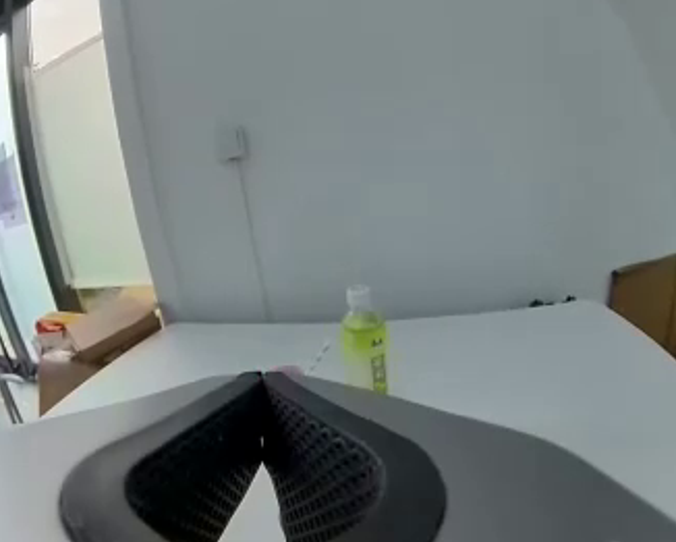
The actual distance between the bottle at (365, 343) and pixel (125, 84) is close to 0.97 m.
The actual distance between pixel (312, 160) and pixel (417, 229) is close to 0.32 m.
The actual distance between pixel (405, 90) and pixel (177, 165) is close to 0.66 m.
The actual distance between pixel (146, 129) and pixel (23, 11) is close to 1.53 m.
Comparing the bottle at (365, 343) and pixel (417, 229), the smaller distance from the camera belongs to the bottle at (365, 343).
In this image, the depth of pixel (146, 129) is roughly 0.75 m.
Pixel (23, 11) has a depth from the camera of 0.81 m.
